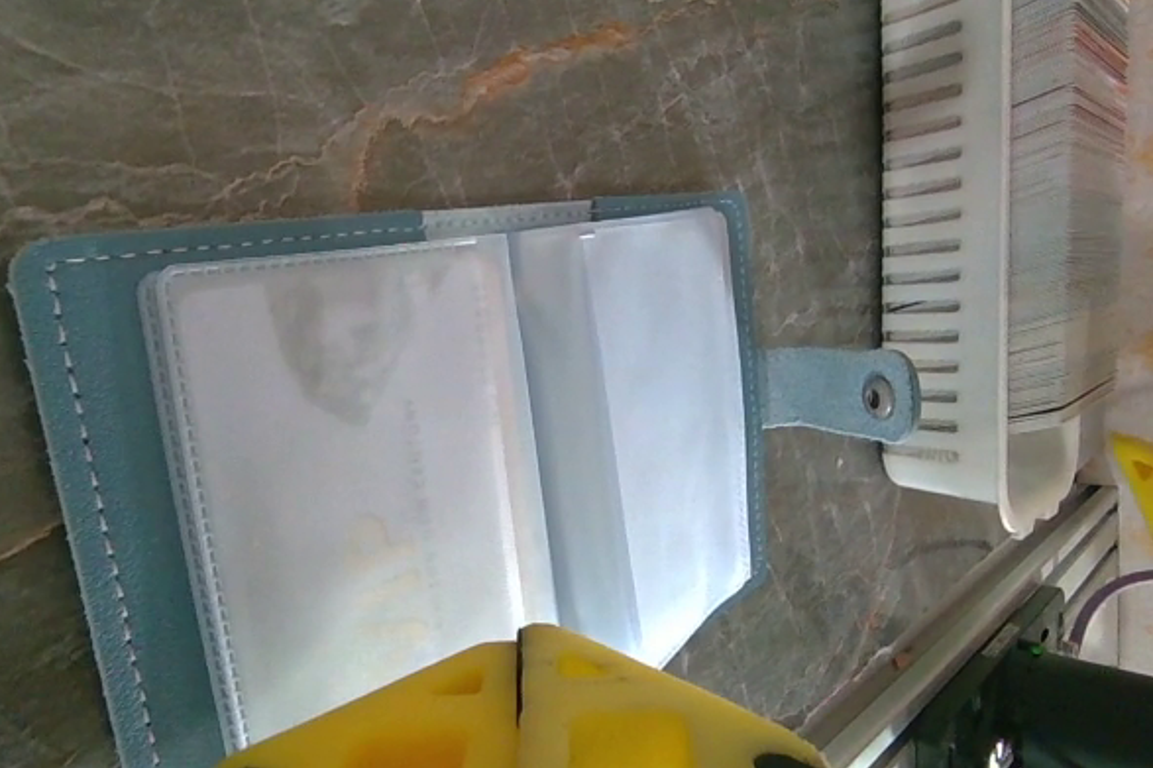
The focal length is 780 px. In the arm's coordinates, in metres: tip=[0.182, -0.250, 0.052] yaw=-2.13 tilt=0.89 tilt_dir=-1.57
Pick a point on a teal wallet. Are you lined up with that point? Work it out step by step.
Teal wallet: pixel (81, 442)
Going straight down, the gripper lands at: (374, 612)
Gap right in the image ≈ -0.038 m
Gap up in the image ≈ 0.029 m
Image right, in the arm's axes = (cos(yaw), sin(yaw)) = (cos(-2.13), sin(-2.13)) = (-0.531, -0.848)
Image up, in the arm's axes = (-sin(yaw), cos(yaw)) = (0.848, -0.531)
Move = gap right × image right + gap up × image up = -0.038 × (-0.531, -0.848) + 0.029 × (0.848, -0.531) = (0.045, 0.017) m
Target = tip + move = (0.182, -0.250) + (0.045, 0.017) = (0.227, -0.233) m
Length of the move = √(0.045² + 0.017²) = 0.048 m
Lined up (within 0.02 m)? 0.048 ≥ 0.02, so no
